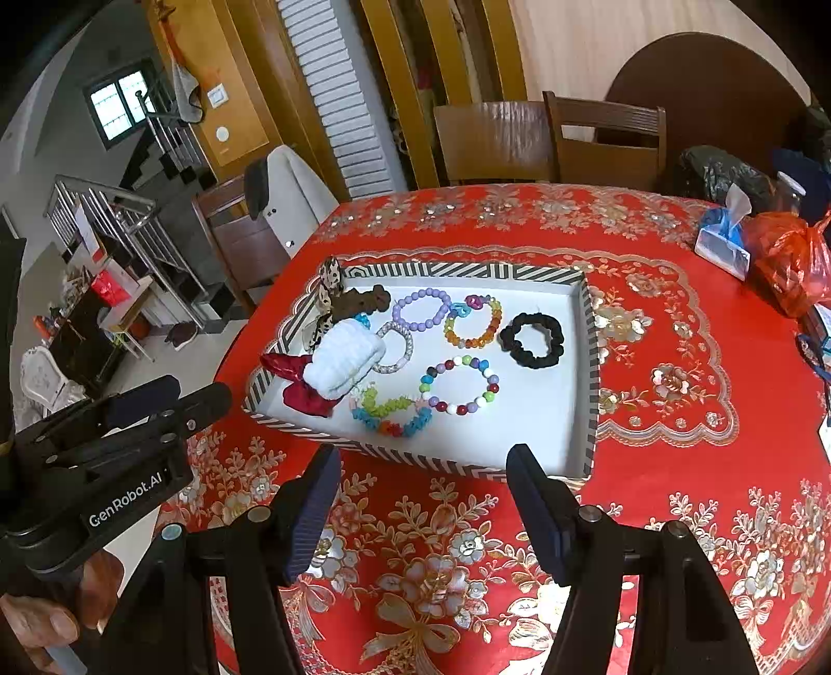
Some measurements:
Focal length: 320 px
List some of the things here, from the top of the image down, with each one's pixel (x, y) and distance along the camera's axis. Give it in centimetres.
- wooden chair: [506, 140], 77.2 cm
- wooden chair: [576, 161], 69.7 cm
- wooden chair: [250, 254], 91.7 cm
- beaded bracelet: [474, 301], 35.5 cm
- brown hair scrunchie: [351, 302], 38.3 cm
- white fluffy scrunchie: [344, 355], 30.3 cm
- black hair scrunchie: [524, 358], 29.0 cm
- dark red scrunchie: [298, 395], 29.0 cm
- beaded bracelet: [488, 396], 28.1 cm
- beaded bracelet: [369, 401], 31.0 cm
- beaded bracelet: [423, 415], 28.8 cm

